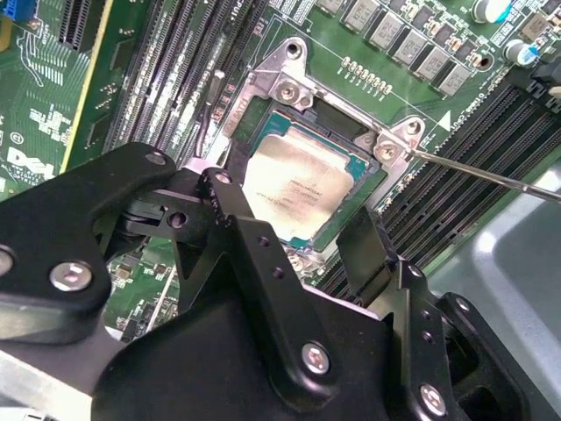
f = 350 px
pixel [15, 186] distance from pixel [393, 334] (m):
0.171
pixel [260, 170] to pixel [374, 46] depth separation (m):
0.021
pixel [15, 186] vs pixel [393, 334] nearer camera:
pixel [393, 334]
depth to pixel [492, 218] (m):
0.164
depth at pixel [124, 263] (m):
0.183
